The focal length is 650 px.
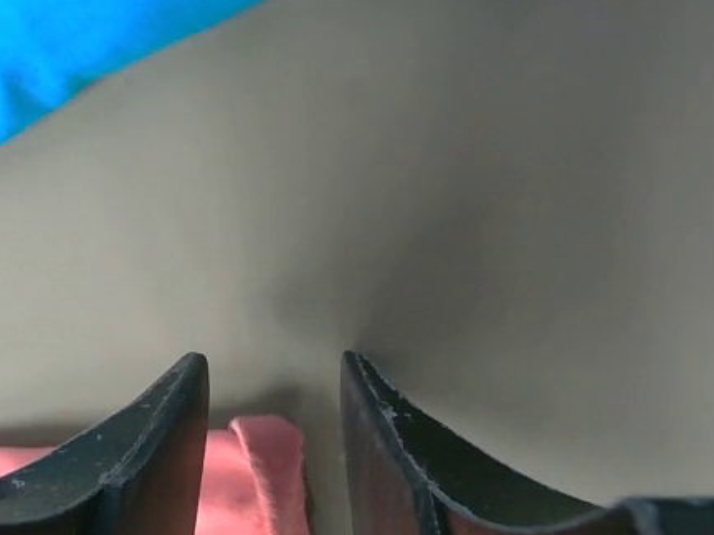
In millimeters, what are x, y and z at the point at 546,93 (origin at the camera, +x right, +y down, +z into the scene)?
(32, -30, 115)

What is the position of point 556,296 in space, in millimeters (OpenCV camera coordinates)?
(37, 6, 127)

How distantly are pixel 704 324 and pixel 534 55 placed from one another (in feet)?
0.181

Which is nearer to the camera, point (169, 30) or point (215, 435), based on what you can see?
point (169, 30)

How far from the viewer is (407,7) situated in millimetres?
119

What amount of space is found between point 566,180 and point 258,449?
0.089m

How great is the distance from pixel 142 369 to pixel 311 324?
62 mm

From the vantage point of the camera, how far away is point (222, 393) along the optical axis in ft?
0.569

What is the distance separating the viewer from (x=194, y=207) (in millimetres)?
155

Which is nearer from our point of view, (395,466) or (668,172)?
(395,466)

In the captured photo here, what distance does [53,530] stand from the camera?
1.85 inches

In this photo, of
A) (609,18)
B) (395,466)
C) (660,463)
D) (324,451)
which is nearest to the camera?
(395,466)

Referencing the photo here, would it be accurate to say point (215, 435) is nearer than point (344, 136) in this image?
No

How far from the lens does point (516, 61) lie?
0.115 m

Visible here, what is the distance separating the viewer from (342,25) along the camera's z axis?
4.92 inches

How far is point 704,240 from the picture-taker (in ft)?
0.372

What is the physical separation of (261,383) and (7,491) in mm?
99

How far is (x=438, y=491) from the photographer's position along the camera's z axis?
7.6cm

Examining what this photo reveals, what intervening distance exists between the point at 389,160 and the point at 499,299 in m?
0.035

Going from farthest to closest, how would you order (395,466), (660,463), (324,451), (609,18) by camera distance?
(324,451), (660,463), (609,18), (395,466)

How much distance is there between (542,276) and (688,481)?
0.048m

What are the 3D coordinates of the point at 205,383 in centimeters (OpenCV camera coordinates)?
(-3.2, 2.5, 13.4)

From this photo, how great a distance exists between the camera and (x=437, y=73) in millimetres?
121
